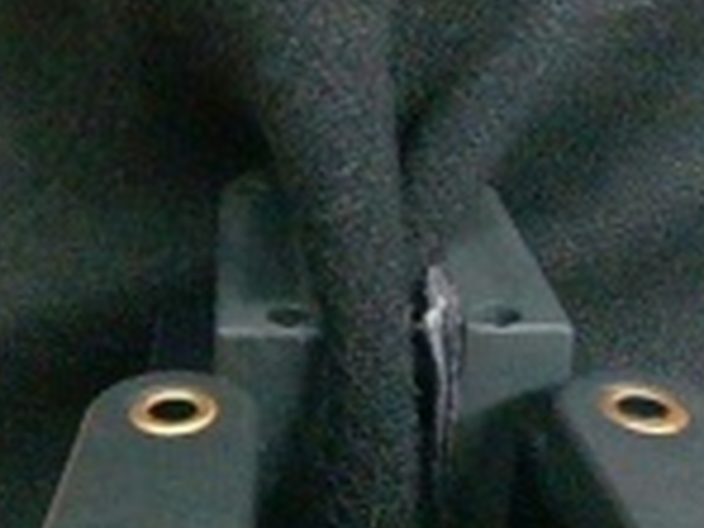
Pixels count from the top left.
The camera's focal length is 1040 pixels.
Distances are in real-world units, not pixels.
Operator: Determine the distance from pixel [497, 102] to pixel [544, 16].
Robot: 10 mm
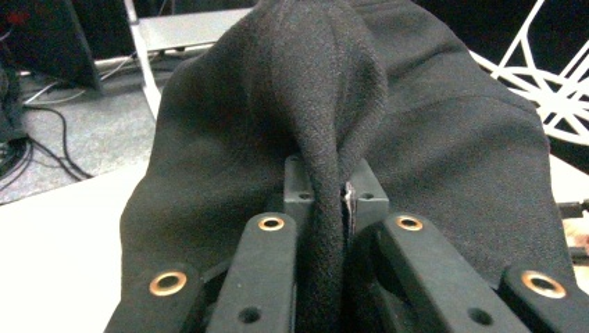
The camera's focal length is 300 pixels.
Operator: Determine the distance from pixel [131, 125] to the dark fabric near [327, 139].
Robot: 1570 mm
